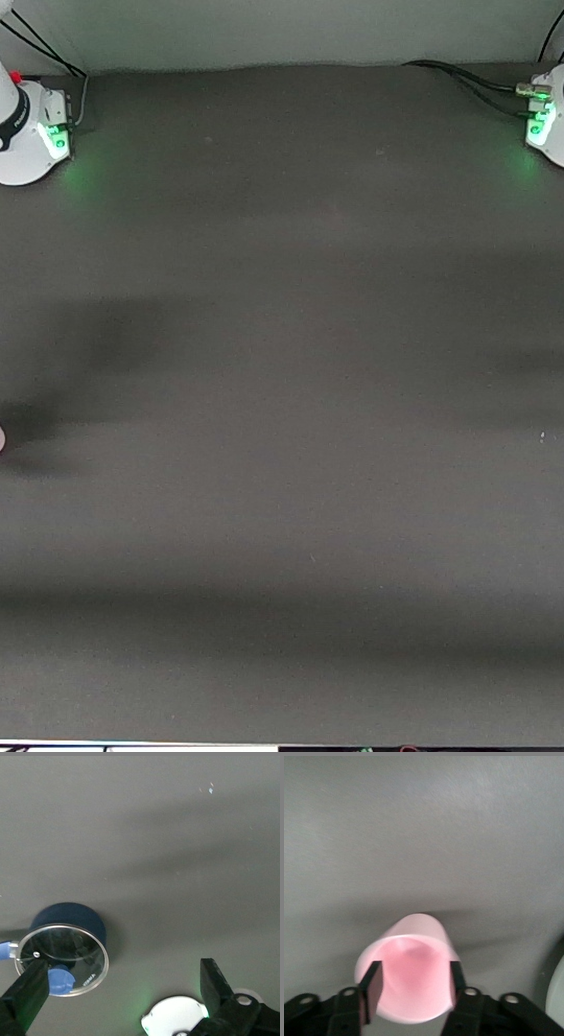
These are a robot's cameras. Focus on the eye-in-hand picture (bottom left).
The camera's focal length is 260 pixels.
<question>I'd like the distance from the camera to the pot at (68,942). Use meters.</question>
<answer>0.479</answer>
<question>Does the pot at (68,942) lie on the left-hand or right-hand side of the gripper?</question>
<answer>left</answer>
